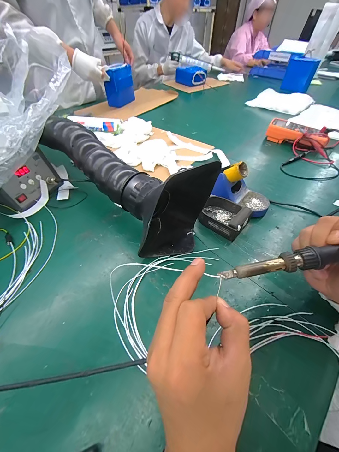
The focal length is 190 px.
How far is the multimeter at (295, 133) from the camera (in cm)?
62.8
